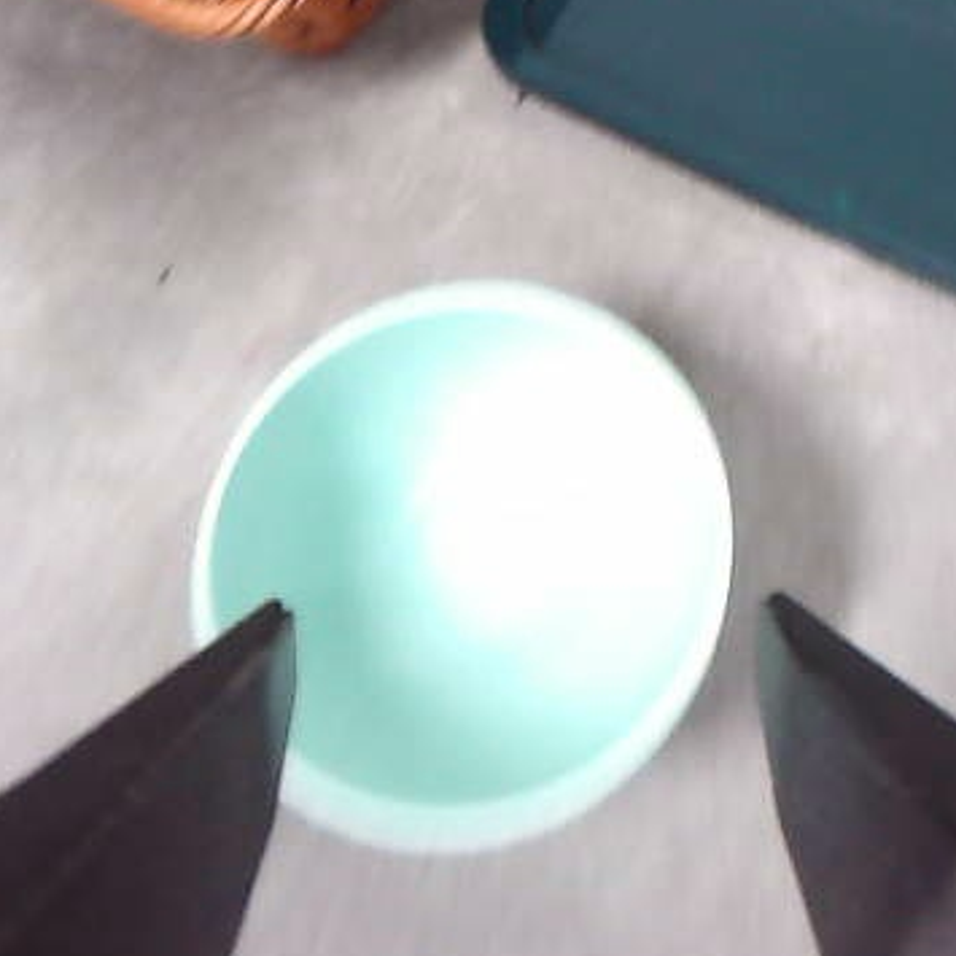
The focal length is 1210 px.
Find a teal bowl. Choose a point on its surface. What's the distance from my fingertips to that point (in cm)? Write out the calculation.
Where the fingertips would meet: pixel (532, 638), depth ~ 12.3 cm
Teal bowl: pixel (467, 558), depth ~ 31.7 cm
Forward = object depth - fingertip depth = 31.7 - 12.3 = 19.4 cm
Right of the fingertips ~ -1.5 cm
Down from the fingertips ~ 2.6 cm
Distance = sqrt(forward**2 + right**2 + down**2) = sqrt(19.4**2 + (-1.5)**2 + 2.6**2) = 19.6 cm
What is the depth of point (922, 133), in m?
0.320
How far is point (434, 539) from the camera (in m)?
0.321
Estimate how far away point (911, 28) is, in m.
0.333
